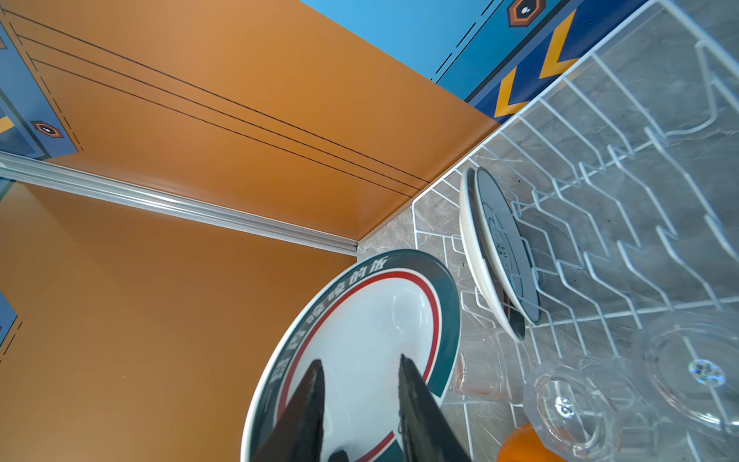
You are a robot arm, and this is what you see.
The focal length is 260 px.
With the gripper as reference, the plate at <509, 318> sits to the right.
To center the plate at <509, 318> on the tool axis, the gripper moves 14.5 cm to the right and 10.0 cm down.
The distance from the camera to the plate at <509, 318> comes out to 24.8 cm.
